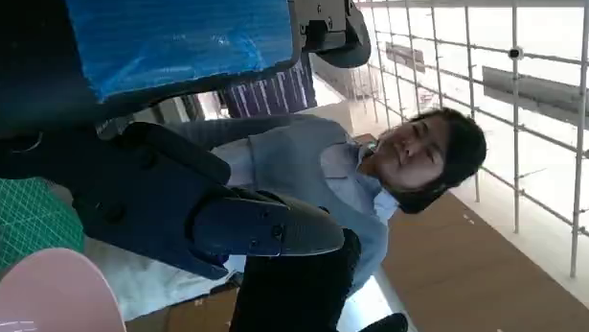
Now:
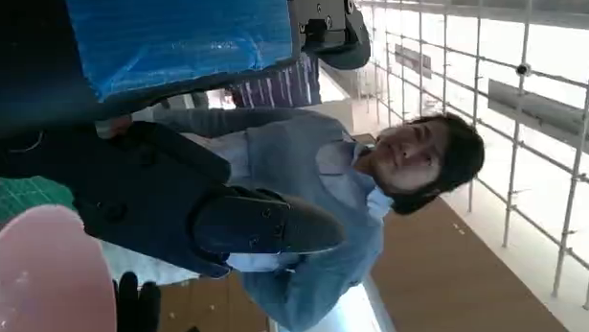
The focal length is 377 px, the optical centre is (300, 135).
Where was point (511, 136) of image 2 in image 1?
[511, 121]
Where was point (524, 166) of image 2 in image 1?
[527, 149]
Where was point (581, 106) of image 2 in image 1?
[578, 84]
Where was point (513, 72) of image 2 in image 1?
[506, 57]
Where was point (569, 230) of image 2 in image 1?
[580, 209]
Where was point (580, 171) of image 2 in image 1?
[584, 148]
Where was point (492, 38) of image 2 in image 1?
[481, 26]
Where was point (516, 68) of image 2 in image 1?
[508, 53]
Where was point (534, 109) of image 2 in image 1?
[531, 92]
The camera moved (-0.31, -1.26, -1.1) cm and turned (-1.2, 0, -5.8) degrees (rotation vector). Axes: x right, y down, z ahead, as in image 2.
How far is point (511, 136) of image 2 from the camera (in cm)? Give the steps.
In image 1: (511, 121)
Lens distortion: small
With the camera's turn undone = (511, 121) rotated by (1.2, 0, 5.8) degrees = (512, 135)
Disparity in x = 512 - 511 = 1 px, too small to triangulate
Estimated depth ≈ 306.2 cm
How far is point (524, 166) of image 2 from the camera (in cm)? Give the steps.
In image 1: (527, 149)
Lens distortion: small
With the camera's turn undone = (527, 149) rotated by (1.2, 0, 5.8) degrees = (525, 164)
Disparity in y = 164 - 166 = -2 px, too small to triangulate
Estimated depth ≈ 300.0 cm
